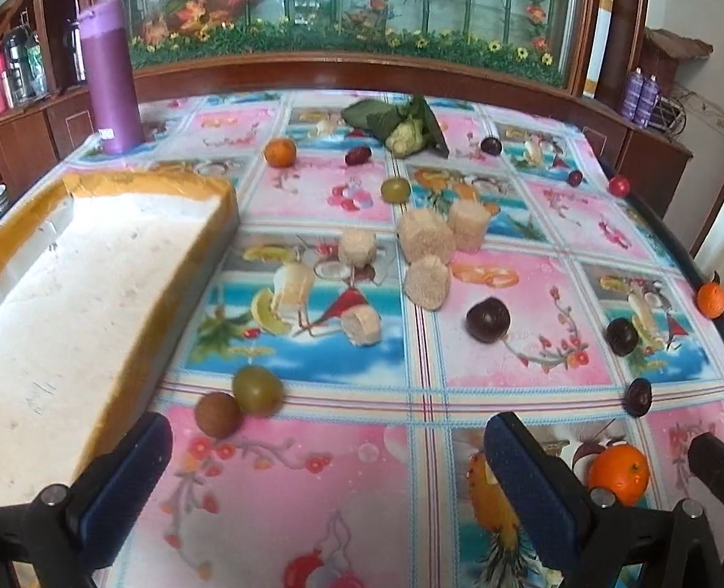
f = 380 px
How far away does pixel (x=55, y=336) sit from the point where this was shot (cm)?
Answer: 18.6 centimeters
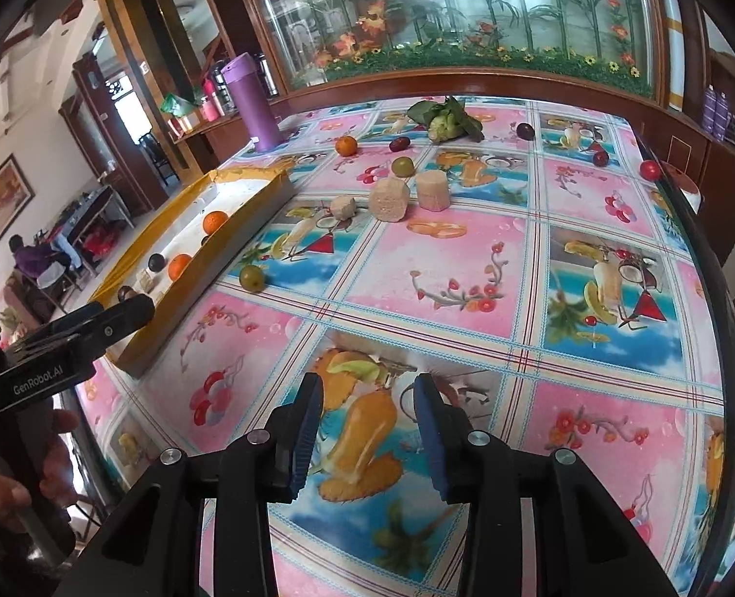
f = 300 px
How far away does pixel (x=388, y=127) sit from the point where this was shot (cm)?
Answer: 45.3 centimeters
